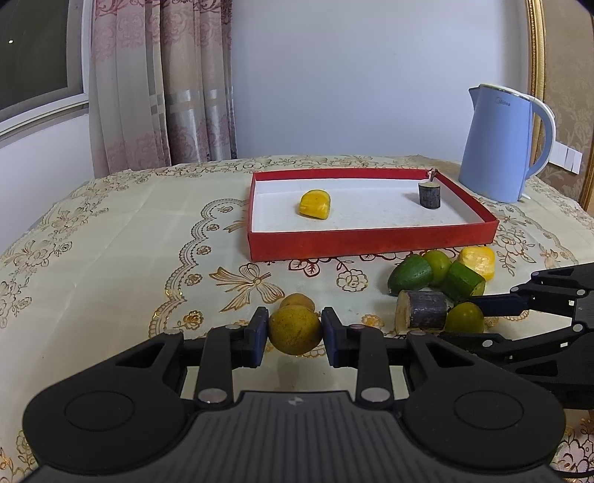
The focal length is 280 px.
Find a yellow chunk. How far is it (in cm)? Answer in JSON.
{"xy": [314, 203], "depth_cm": 34.7}
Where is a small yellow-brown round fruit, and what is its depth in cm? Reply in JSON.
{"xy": [293, 327], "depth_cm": 13.2}
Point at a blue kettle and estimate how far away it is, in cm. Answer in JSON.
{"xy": [496, 168], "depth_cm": 42.2}
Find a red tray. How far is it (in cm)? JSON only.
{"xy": [376, 212], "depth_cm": 37.4}
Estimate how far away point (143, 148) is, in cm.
72.2
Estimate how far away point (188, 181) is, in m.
0.486
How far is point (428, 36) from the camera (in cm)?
77.1
